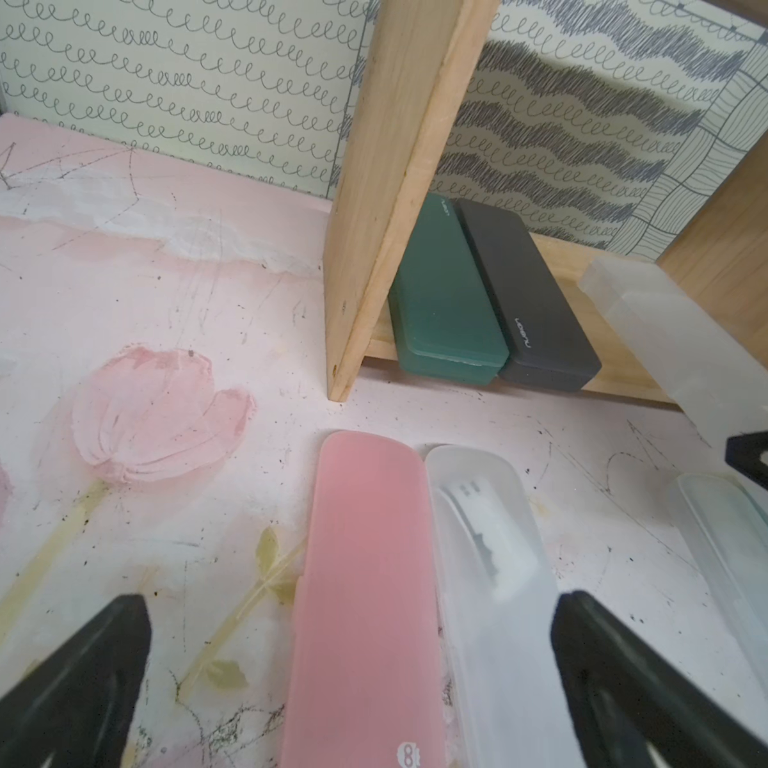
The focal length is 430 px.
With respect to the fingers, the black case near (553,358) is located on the right.
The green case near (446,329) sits 8.2 inches from the gripper's fingertips.
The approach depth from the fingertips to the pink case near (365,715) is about 1.9 inches.
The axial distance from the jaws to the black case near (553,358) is 7.8 inches.
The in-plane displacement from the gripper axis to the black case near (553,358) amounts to 5.3 inches to the right and 1.3 inches down.
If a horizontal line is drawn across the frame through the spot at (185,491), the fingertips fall below it.
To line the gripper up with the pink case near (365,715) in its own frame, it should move 0.3 inches to the right and 5.3 inches down.
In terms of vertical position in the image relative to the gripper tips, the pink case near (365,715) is further down.
